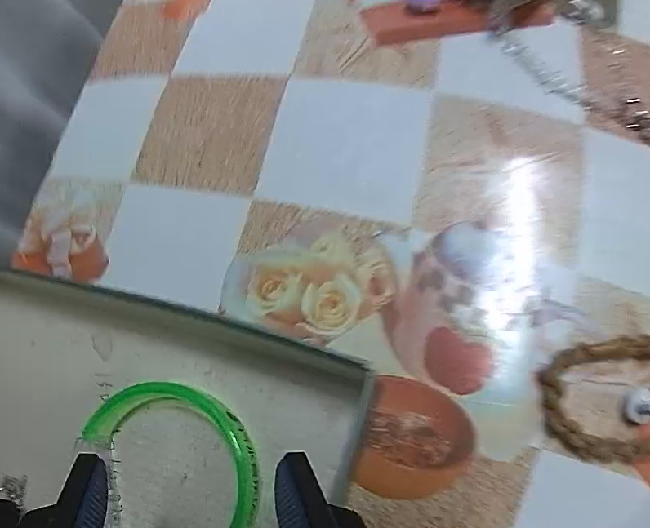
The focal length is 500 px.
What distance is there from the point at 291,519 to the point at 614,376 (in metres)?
0.130

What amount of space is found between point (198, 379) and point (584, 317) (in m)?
0.149

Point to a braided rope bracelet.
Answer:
[619, 398]

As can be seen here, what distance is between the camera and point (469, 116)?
20.0 centimetres

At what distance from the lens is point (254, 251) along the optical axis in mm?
203

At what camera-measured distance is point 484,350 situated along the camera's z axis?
171mm

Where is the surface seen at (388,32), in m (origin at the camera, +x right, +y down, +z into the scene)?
(0.036, -0.110, 0.222)

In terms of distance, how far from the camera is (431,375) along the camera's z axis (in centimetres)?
17.2

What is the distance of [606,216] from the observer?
17.5 cm

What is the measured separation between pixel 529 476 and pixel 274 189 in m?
0.149

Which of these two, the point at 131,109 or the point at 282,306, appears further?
the point at 131,109

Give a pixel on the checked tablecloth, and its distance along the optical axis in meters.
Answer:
[366, 129], 0.208 meters

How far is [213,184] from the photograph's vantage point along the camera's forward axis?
217 millimetres

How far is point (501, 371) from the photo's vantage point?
16.8cm

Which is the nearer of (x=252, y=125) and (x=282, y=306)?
(x=282, y=306)

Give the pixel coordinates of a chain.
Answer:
[578,88]

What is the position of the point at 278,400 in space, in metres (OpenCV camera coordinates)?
(-0.016, 0.049, 0.177)

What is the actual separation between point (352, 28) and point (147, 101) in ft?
0.367

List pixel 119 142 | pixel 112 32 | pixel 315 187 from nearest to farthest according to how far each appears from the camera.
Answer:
pixel 315 187
pixel 119 142
pixel 112 32

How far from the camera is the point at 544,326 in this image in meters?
0.169
